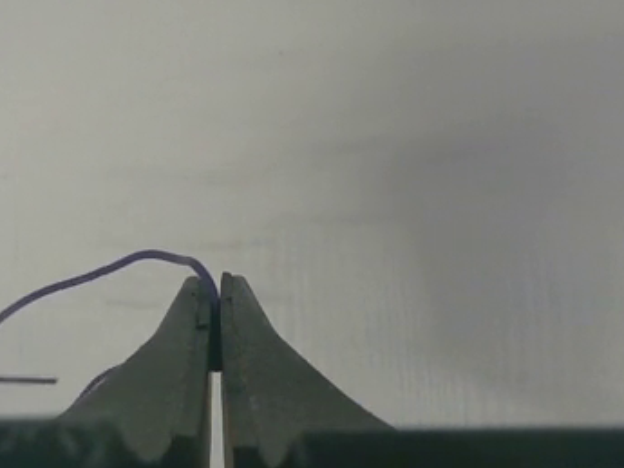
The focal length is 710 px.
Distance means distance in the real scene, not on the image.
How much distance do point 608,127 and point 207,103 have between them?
0.133 metres

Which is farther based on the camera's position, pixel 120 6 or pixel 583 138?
pixel 120 6

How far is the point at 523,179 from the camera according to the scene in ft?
0.725

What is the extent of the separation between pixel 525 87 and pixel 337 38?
2.46 inches

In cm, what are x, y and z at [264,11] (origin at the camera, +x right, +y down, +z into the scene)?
(-1.7, -7.9, 24.7)

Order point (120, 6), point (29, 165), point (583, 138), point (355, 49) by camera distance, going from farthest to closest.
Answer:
point (29, 165), point (120, 6), point (355, 49), point (583, 138)

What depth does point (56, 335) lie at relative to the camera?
0.293 m

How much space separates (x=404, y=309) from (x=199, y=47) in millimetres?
120

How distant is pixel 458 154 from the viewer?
8.95 inches

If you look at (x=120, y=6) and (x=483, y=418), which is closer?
(x=483, y=418)

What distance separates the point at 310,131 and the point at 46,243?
0.129m

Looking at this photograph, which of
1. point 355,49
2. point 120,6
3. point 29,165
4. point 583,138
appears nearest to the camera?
point 583,138

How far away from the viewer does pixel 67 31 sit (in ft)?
0.917

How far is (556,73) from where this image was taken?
0.215m

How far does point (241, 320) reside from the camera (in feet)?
0.370

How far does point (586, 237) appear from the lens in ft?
0.709

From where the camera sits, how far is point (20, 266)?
0.978ft

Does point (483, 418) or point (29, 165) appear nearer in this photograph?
point (483, 418)

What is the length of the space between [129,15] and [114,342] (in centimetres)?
13.1

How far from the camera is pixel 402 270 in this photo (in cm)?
23.7

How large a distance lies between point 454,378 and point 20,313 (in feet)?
0.610

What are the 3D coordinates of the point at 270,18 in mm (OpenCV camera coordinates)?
(-15, -76, 246)

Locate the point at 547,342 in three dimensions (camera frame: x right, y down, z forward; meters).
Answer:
(0.070, 0.032, 0.223)
